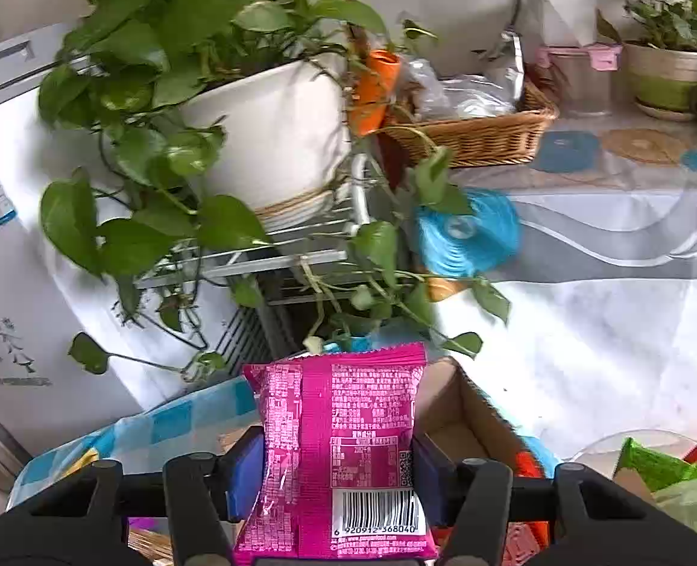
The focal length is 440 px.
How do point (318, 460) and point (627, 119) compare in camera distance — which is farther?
point (627, 119)

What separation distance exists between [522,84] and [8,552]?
0.585m

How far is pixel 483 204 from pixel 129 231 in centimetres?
31.1

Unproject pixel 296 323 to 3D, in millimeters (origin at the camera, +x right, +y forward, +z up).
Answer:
(-91, 779, -70)

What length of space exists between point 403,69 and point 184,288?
310 millimetres

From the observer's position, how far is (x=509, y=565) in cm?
20.1

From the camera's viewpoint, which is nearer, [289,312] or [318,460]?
[318,460]

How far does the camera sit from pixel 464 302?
460 millimetres

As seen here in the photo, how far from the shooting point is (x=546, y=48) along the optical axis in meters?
0.511

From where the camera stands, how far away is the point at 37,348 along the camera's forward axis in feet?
1.530

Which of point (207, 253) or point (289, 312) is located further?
point (289, 312)

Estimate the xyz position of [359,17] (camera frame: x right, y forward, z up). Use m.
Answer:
(0.010, 0.317, 0.215)

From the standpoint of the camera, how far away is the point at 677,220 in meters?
0.353

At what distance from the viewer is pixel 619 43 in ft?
1.589

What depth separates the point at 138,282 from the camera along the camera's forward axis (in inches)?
16.43

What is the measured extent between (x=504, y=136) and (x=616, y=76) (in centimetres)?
29.2

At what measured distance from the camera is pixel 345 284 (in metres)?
0.418

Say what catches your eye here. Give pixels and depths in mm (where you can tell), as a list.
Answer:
- wire rack [295, 258]
- pink snack packet [336, 451]: 128 mm
- wicker basket [479, 131]: 426 mm
- clear container [683, 480]
